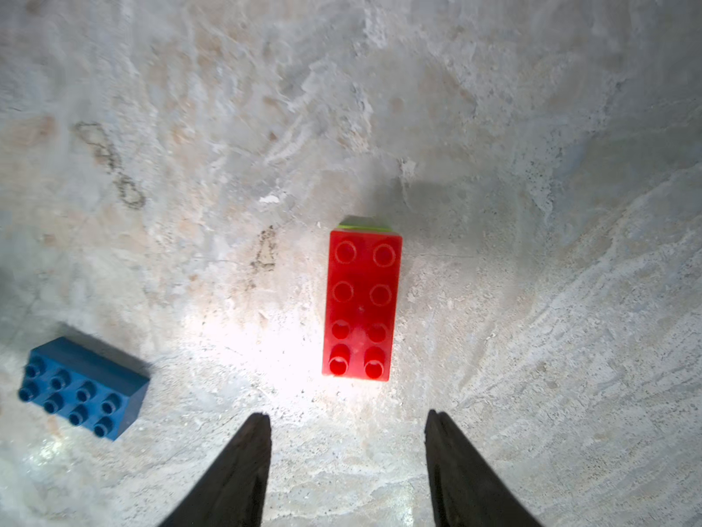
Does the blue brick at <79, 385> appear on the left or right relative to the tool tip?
Left.
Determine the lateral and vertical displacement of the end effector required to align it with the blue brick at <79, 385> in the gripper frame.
Left: 0.156 m, down: 0.052 m.
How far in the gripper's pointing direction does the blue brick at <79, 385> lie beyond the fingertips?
0.062 m.
